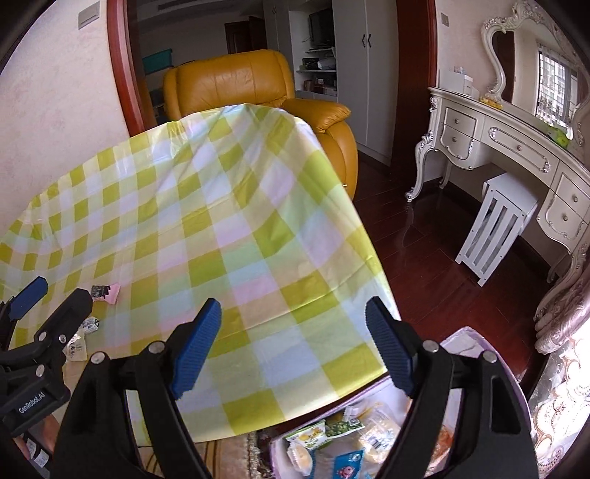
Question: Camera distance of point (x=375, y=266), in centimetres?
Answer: about 24.5 centimetres

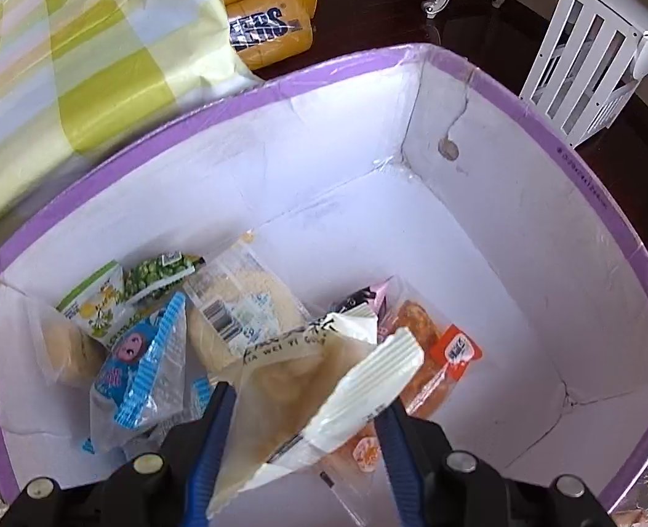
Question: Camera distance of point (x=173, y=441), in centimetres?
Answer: about 8.4 centimetres

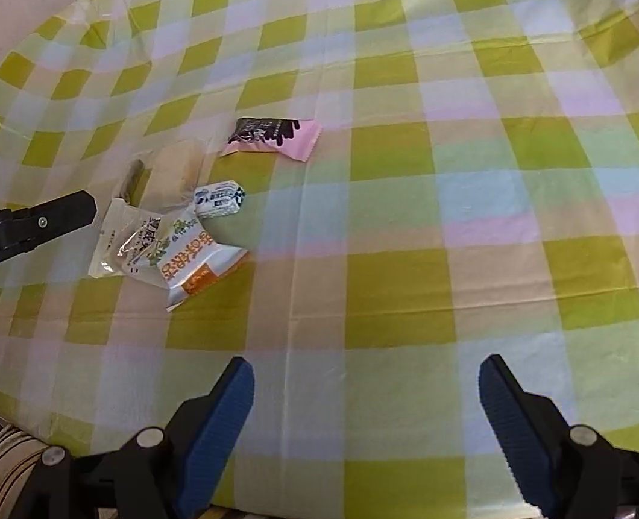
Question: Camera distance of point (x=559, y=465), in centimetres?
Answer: about 5.8 centimetres

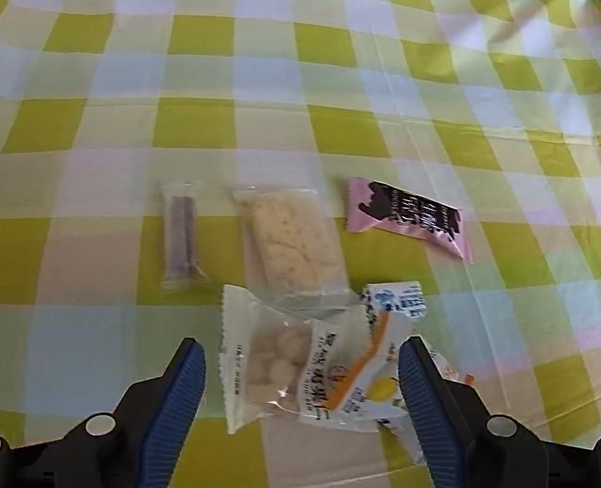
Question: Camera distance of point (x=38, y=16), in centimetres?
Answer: about 27.1 centimetres

